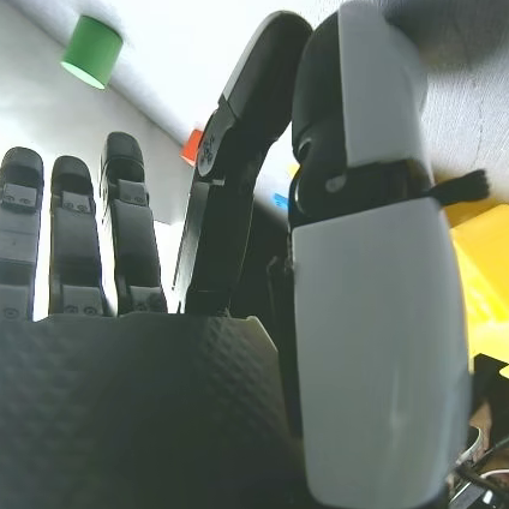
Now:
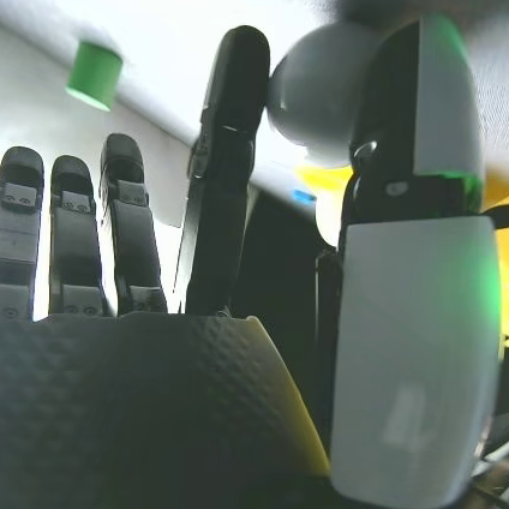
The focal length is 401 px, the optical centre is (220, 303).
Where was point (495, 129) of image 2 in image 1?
[489, 140]
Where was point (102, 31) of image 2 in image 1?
[107, 5]
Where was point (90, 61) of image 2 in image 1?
[90, 37]
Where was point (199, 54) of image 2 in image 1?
[207, 40]
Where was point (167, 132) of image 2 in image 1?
[154, 122]
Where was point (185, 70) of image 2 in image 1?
[188, 56]
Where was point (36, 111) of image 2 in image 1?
[24, 84]
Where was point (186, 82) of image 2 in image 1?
[187, 69]
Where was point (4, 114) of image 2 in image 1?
out of view
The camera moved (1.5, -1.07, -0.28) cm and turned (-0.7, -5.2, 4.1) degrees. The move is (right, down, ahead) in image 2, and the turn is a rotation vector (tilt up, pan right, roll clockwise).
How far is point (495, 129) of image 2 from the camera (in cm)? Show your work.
In image 1: (489, 140)
Lens distortion: too large to triangulate
Depth by eye ≈ 18.1 cm
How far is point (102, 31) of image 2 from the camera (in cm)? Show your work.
In image 1: (107, 5)
Lens distortion: too large to triangulate
Depth by eye ≈ 26.8 cm
